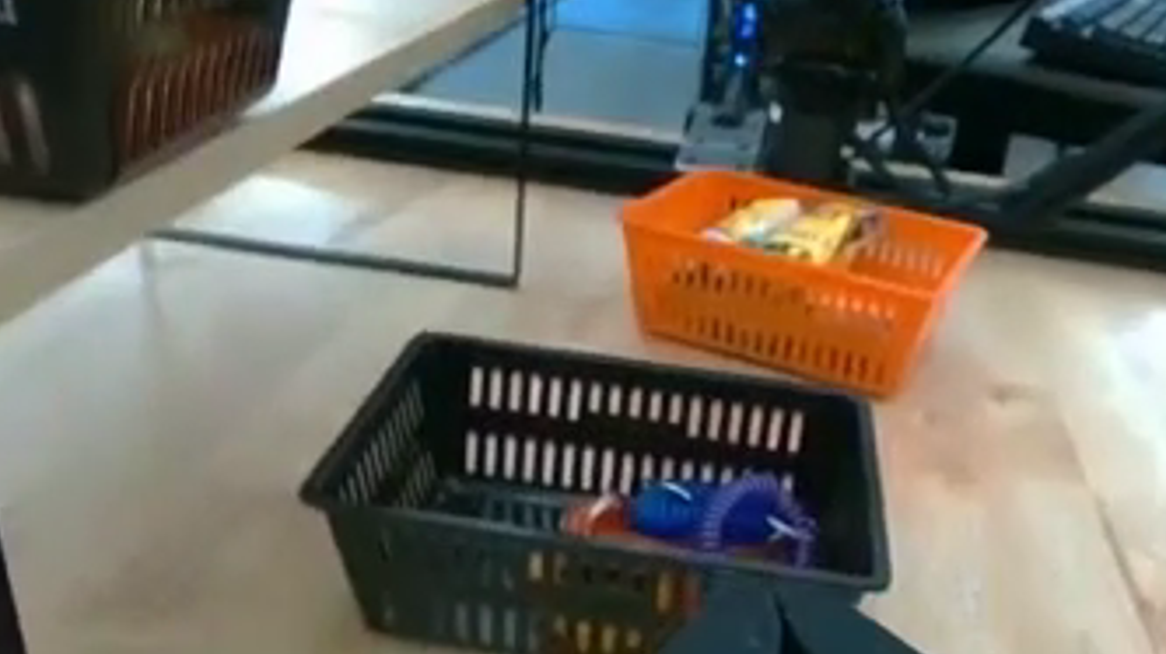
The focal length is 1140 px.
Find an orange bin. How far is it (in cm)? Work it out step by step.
Location: (835, 323)
Edge pixels: (625, 236), (941, 315)
Size in pixels = sqrt((941 - 625)^2 + (315 - 236)^2) = 326 px
Real size: about 14.9 cm
Distance from the camera = focal length * real size / size in pixels = 1140 * 14.9 / 326 = 52.1 cm
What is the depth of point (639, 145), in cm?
79.4
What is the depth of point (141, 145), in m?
0.220
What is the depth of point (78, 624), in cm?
33.6
